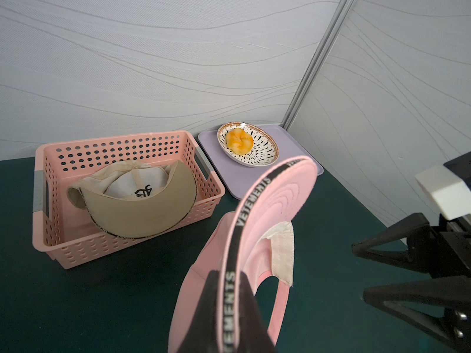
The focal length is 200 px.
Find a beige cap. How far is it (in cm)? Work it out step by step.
Location: (161, 189)
Edge pixels: (69, 199), (195, 199)
Apparent span = 195 - 69 = 126 px
Actual span ≈ 22.9 cm
Distance from the camera = focal length × actual span / apparent span = 200 × 22.9 / 126 = 36.3 cm
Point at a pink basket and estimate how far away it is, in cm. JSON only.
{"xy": [84, 245], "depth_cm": 28.6}
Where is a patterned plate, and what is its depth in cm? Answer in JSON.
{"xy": [263, 155], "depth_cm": 63.9}
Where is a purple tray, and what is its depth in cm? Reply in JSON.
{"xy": [237, 175], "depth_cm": 55.7}
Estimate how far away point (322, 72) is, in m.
0.722
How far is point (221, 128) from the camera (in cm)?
63.6
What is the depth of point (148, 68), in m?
0.458
